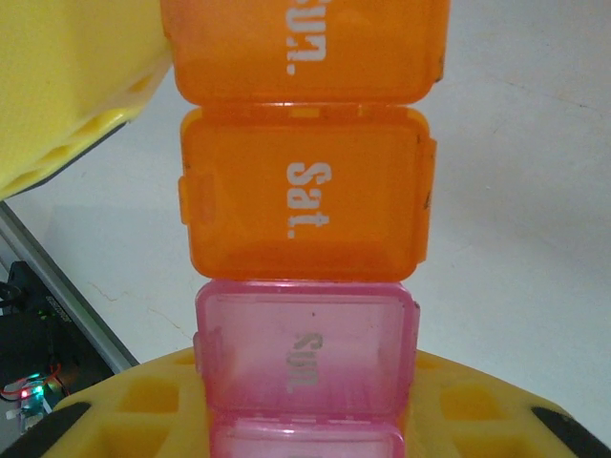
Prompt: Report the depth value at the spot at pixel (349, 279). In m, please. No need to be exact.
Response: Estimated at 0.06 m.

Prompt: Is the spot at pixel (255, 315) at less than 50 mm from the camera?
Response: No.

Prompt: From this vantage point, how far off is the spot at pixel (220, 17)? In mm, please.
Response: The camera is 57 mm from the spot at pixel (220, 17).

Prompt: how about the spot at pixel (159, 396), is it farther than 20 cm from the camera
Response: No.

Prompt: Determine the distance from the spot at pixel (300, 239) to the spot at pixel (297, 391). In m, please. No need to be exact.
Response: Looks like 0.03 m.

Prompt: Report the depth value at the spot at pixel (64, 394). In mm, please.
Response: 343 mm from the camera.

